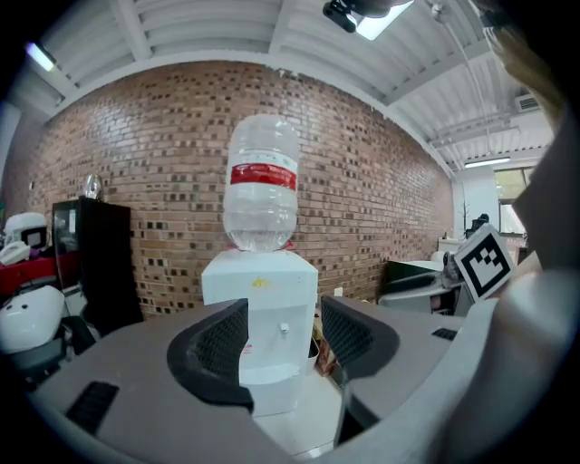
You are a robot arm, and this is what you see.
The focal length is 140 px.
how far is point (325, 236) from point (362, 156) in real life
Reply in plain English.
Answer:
It comes to 869 millimeters.
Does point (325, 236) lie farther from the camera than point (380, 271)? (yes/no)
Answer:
No
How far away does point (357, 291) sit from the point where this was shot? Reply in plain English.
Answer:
It's about 1177 millimeters away.
